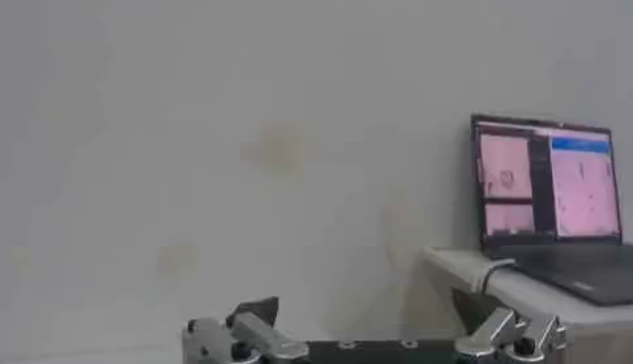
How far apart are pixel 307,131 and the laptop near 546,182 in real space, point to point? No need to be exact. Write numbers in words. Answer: forty-eight centimetres
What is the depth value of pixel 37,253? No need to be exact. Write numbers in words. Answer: sixty-four centimetres
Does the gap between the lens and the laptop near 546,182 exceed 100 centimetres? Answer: no
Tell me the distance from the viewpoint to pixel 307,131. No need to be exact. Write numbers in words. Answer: seventy-three centimetres
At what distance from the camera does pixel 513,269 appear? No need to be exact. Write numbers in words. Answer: sixty-four centimetres
